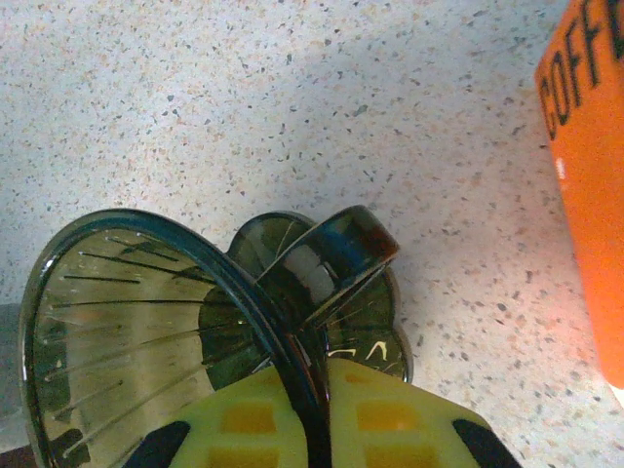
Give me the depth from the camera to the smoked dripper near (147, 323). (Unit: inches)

Maybe 5.1 in.

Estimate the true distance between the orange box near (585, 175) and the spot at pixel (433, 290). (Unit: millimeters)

Straight line: 70 mm.

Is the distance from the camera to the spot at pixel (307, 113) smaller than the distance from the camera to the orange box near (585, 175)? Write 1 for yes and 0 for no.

0

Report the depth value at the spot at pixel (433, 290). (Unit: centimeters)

Roughly 15.8 cm from the viewpoint.

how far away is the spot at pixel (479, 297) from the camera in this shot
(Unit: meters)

About 0.152 m from the camera.

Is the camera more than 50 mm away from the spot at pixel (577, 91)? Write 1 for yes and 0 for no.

1

